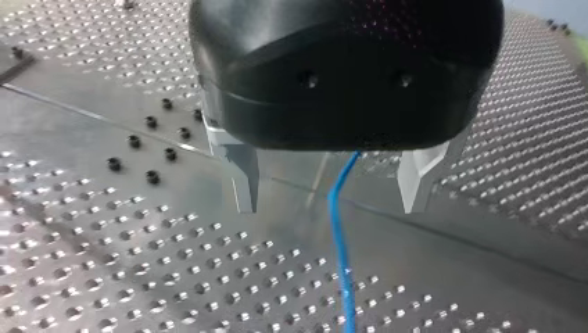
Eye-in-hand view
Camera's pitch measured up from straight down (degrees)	48°
